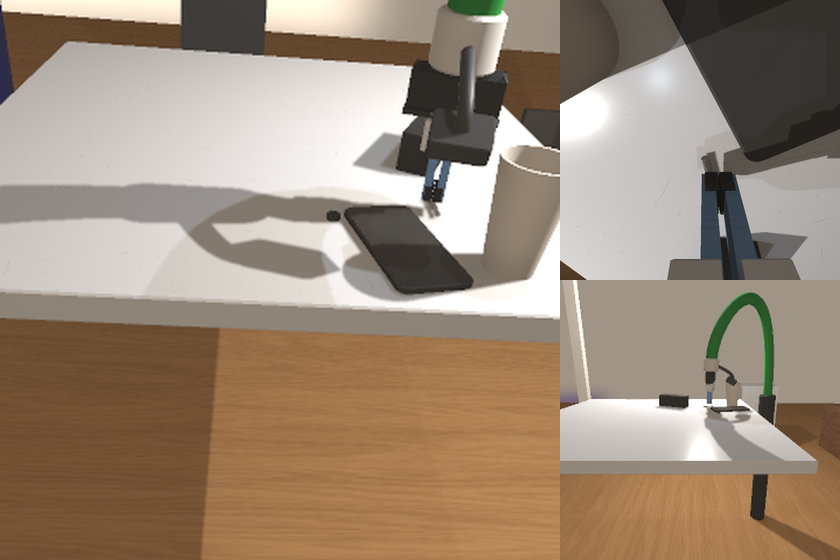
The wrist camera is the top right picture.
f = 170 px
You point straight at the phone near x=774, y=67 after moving 2.8 cm right and 7.7 cm up.
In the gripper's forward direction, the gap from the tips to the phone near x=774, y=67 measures 0.5 cm.
